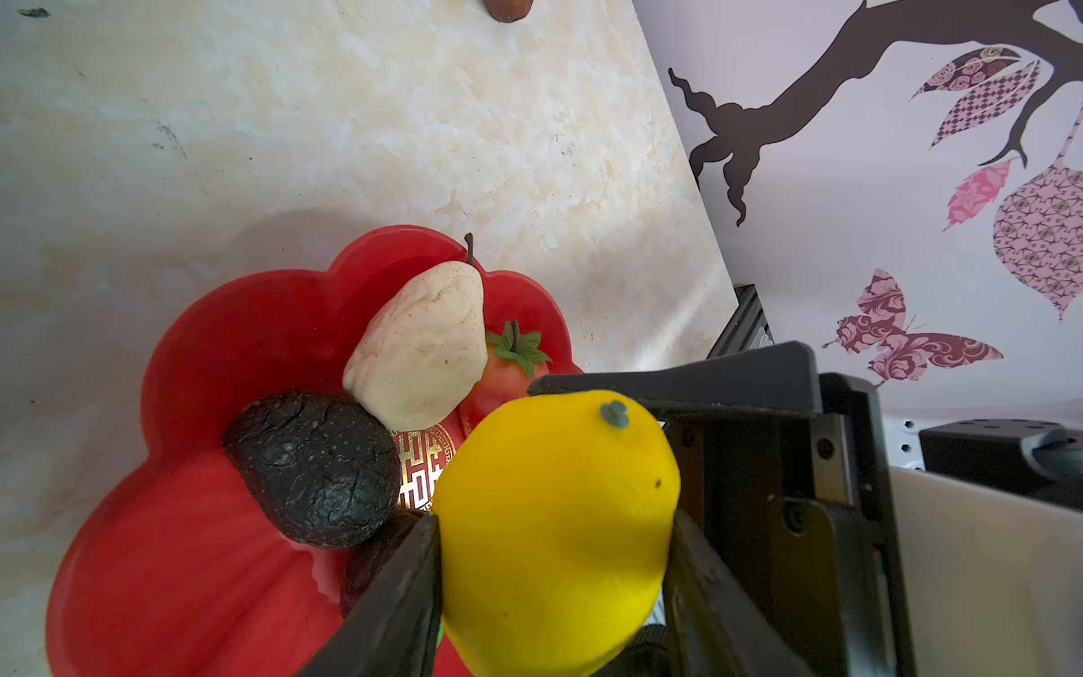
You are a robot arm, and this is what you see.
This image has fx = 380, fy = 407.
Query: Report the vector from the camera to the gold emblem as three numbers in m, with axes x right, y down, z forward.
Result: -0.077, 0.084, 0.242
Query: Tell me the x, y and z of the cream pear as seen from the camera, in m, with x right, y down, z forward.
Result: -0.060, 0.010, 0.183
Query: Find the dark avocado in the camera frame (x right, y down, z forward) and report its coordinates in m.
Result: -0.096, 0.057, 0.159
